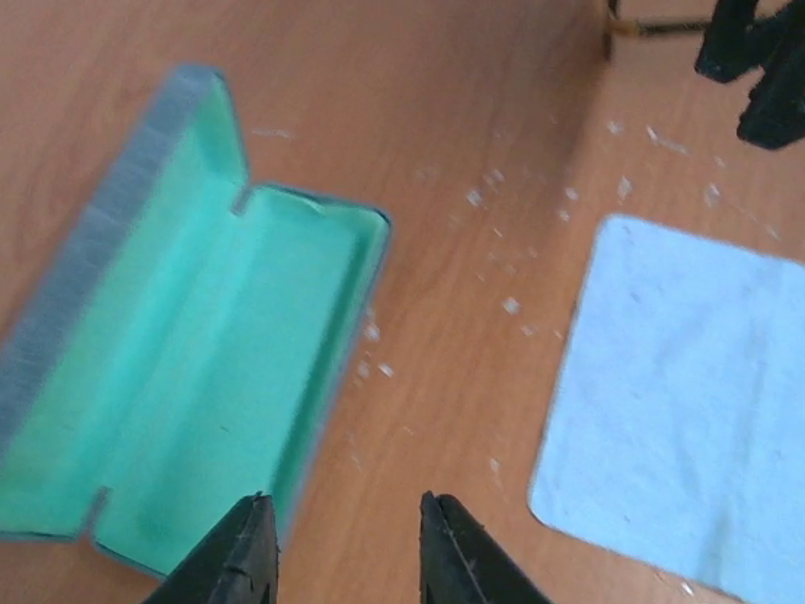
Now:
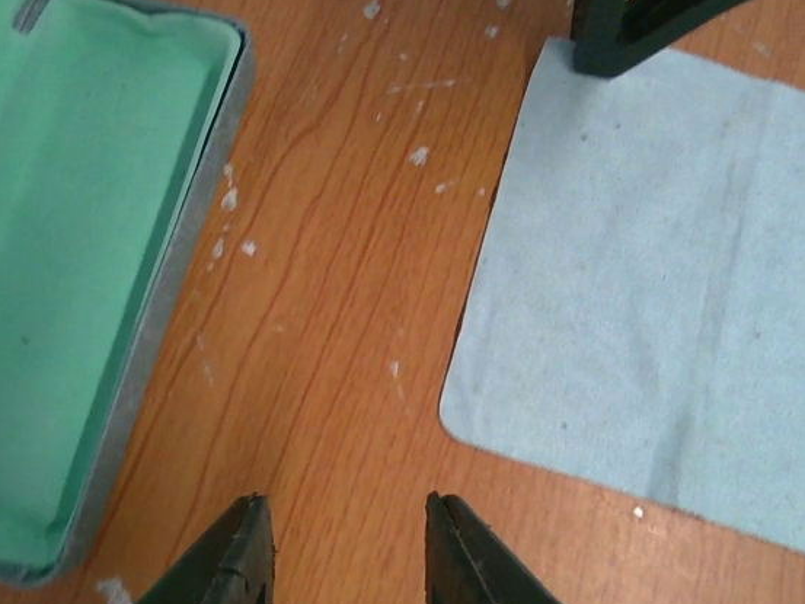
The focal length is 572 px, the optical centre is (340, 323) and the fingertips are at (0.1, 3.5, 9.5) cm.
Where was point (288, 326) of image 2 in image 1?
[415, 429]
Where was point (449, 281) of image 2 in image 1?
[534, 401]
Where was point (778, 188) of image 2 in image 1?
[791, 340]
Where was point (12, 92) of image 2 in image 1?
[228, 256]
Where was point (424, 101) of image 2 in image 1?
[514, 266]
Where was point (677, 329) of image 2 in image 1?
[713, 447]
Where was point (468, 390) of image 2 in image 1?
[551, 485]
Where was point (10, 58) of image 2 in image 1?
[228, 234]
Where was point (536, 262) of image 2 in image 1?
[601, 391]
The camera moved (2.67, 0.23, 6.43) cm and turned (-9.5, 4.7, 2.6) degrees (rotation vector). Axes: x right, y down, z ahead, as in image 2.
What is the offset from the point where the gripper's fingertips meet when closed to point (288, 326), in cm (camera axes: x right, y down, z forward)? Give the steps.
Same point in image 1: (415, 429)
Lens distortion: small
Corrected for the turn = (415, 429) rotated by (9.5, -4.7, -2.6) degrees = (369, 330)
Parallax in x = 369 - 288 = 81 px
Pixels from centre = 369 - 340 = 29 px
Depth = (focal length × move right - pixels from centre × move ahead) / parallax = (572 × 2.67 - 29 × 6.43) / 81 = (1527.24 - 186.47) / 81 = 1340.77 / 81 = 16.6 cm
Right of the camera = (x - centre x) × depth / focal length = (288 - 340) × 16.6 / 572 = -1.5 cm
Down from the camera = (y - centre y) × depth / focal length = (326 - 323) × 16.6 / 572 = 0.1 cm
Offset = (right, down, depth) - fingertips = (-1.5, 0.1, 16.6) - (0.1, 3.5, 9.5) = (-1.6, -3.4, 7.1) cm
Would the fingertips close on that exact spot? no
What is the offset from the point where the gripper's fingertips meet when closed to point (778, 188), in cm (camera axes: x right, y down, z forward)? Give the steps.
Same point in image 1: (791, 340)
Lens distortion: small
Corrected for the turn = (791, 340) rotated by (9.5, -4.7, -2.6) degrees = (722, 228)
Parallax in x = 722 - 778 = -56 px
Pixels from centre = 722 - 340 = 382 px
Depth = (focal length × move right - pixels from centre × move ahead) / parallax = (572 × 2.67 - 382 × 6.43) / (-56) = (1527.24 - 2456.26) / (-56) = -929.02 / (-56) = 16.6 cm
Right of the camera ≈ 12.9 cm
Down from the camera ≈ -4.0 cm
Offset = (right, down, depth) - fingertips = (12.9, -4.0, 16.6) - (0.1, 3.5, 9.5) = (12.8, -7.5, 7.1) cm
Would the fingertips close on that exact spot? no
